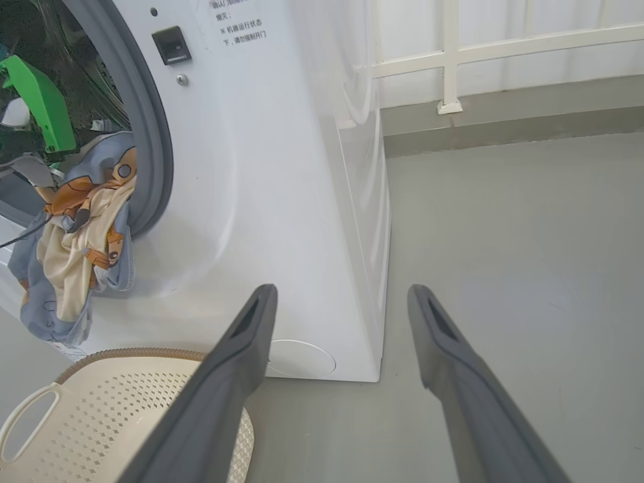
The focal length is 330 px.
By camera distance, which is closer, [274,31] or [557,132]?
[274,31]

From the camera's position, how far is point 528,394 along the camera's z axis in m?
0.398

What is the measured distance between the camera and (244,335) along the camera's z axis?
7.3 cm

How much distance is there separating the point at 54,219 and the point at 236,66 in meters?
0.266

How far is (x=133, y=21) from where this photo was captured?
21.2cm

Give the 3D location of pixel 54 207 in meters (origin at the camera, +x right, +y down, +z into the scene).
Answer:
(-0.265, -0.034, 0.326)

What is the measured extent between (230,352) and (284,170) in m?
0.191

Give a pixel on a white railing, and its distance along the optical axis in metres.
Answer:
(540, 40), 0.835 metres

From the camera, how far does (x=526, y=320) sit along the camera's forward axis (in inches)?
18.82

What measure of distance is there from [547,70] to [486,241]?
69.9 cm

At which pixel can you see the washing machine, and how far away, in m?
(278, 168), 0.243 m

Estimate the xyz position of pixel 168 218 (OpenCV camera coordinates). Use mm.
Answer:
(-152, -23, 328)

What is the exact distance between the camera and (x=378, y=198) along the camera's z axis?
495 millimetres

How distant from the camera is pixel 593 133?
854 millimetres

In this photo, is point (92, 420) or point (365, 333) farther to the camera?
point (92, 420)

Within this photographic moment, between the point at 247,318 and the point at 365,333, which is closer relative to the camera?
the point at 247,318

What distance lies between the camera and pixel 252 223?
0.284 m

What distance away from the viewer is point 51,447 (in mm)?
414

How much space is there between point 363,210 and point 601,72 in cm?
107.7
